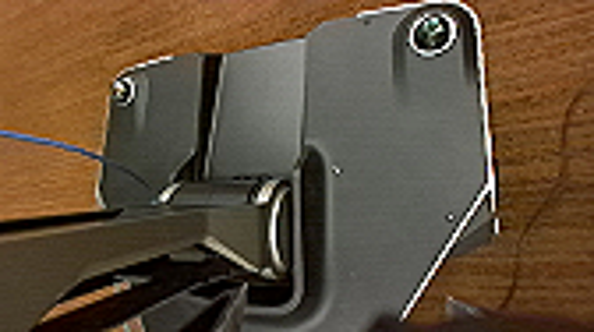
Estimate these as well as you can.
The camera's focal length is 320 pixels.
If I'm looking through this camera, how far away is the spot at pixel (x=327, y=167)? approx. 44.0 cm
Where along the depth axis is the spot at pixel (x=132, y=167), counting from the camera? approx. 58.1 cm
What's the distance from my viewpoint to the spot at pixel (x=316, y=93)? approx. 46.3 cm
